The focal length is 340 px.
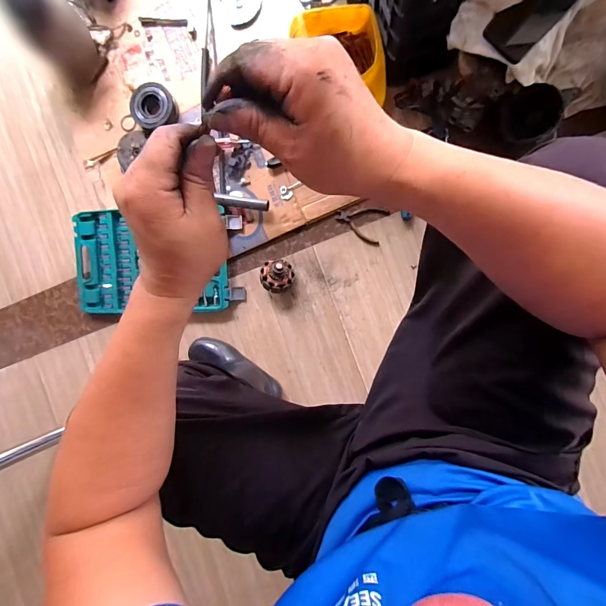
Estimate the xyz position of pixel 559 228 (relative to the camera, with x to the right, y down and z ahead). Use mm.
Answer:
(162, -47, 216)

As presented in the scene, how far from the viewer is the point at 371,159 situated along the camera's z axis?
0.204 m

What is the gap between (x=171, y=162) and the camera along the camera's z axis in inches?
8.43

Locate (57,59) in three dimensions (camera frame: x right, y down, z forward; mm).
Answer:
(-587, -583, 818)

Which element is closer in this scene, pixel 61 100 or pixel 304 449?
pixel 304 449

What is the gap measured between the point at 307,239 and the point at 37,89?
83.8 cm

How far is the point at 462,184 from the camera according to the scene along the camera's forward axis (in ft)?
0.701

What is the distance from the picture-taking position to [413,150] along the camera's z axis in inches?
8.40

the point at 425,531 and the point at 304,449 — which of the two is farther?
the point at 304,449

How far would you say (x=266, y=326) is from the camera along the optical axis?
0.826 meters

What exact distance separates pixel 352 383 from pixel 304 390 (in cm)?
11.7

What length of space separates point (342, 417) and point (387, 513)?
0.168 metres

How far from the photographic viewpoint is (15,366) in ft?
2.907

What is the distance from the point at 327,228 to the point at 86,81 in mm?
722

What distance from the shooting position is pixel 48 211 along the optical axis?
88.5 centimetres

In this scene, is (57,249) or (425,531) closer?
(425,531)

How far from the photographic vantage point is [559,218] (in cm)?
21.5

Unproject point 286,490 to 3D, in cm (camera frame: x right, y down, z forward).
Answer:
(-2.0, 23.2, 42.1)

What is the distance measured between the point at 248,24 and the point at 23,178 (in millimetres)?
700

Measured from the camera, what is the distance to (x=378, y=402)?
49.7 cm

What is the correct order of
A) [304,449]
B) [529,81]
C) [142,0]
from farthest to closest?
[142,0], [529,81], [304,449]

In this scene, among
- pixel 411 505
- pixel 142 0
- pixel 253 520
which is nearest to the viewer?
pixel 411 505

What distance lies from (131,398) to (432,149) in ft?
0.917
